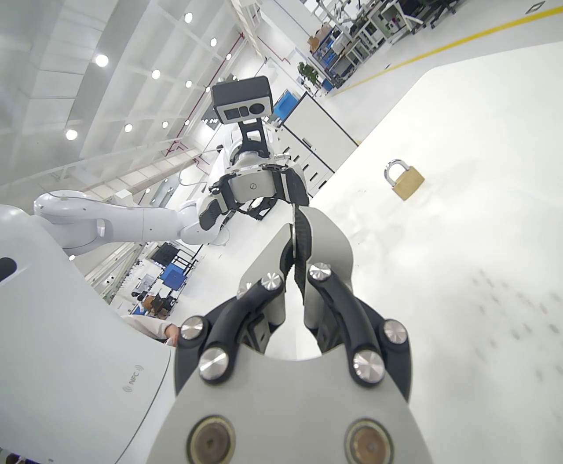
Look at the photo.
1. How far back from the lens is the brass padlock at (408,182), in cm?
32.6
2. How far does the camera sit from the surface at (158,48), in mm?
3660
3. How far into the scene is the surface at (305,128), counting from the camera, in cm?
187.4
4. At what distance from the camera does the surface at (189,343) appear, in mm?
64
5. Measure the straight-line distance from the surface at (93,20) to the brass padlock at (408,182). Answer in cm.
429.3
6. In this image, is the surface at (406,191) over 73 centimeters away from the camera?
no
